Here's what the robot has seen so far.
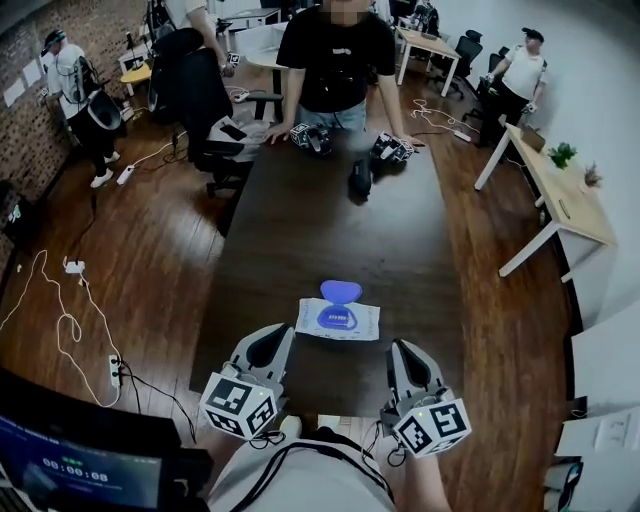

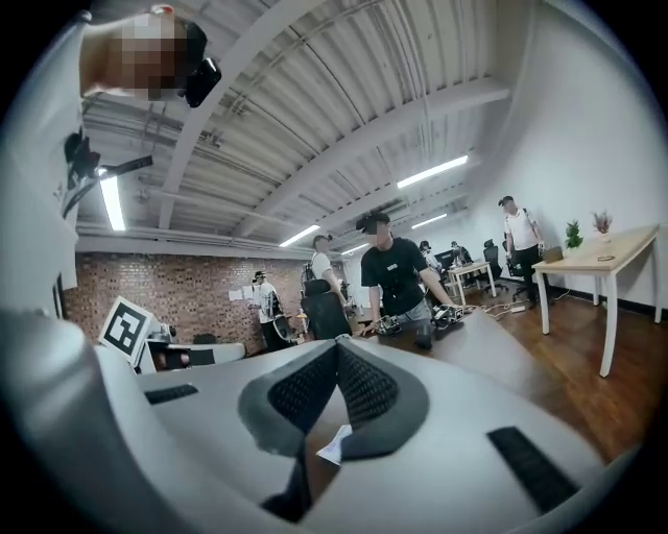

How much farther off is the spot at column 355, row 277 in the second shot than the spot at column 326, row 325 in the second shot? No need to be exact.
Subtracting the depth of the spot at column 326, row 325 in the second shot from that of the spot at column 355, row 277 in the second shot gives 3.6 m.

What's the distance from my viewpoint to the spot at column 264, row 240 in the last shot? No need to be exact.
The spot at column 264, row 240 in the last shot lies at roughly 4.3 m from the camera.

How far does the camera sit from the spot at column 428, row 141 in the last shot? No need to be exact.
The spot at column 428, row 141 in the last shot sits 2.0 m from the camera.

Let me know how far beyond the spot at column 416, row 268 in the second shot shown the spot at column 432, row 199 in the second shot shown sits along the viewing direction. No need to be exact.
The distance from the camera to the spot at column 432, row 199 in the second shot shown exceeds that to the spot at column 416, row 268 in the second shot shown by 3.0 m.

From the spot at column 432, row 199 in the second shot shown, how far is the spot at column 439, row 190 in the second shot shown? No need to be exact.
The distance of the spot at column 432, row 199 in the second shot shown from the spot at column 439, row 190 in the second shot shown is about 0.3 m.

